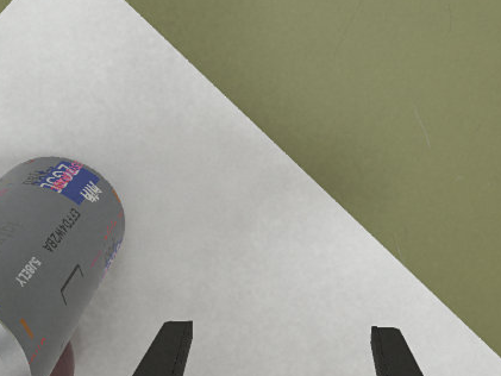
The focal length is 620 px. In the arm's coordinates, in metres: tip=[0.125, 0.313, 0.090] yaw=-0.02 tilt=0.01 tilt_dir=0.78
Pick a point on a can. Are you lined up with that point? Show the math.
Can: pixel (14, 274)
Where the gripper would land: (285, 173)
Gap right in the picture ≈ -0.090 m
Gap up in the picture ≈ -0.001 m
Picture right, in the arm's axes = (cos(yaw), sin(yaw)) = (cos(-0.02), sin(-0.02)) = (1.000, -0.020)
Picture up, in the arm's axes = (-sin(yaw), cos(yaw)) = (0.020, 1.000)
Move = gap right × picture right + gap up × picture up = -0.090 × (1.000, -0.020) + (-0.001) × (0.020, 1.000) = (-0.090, 0.001) m
Target = tip + move = (0.125, 0.313) + (-0.090, 0.001) = (0.035, 0.314) m
Distance to move = √((-0.090)² + 0.001²) = 0.090 m
Lined up (within 0.02 m)? 0.090 ≥ 0.02, so no
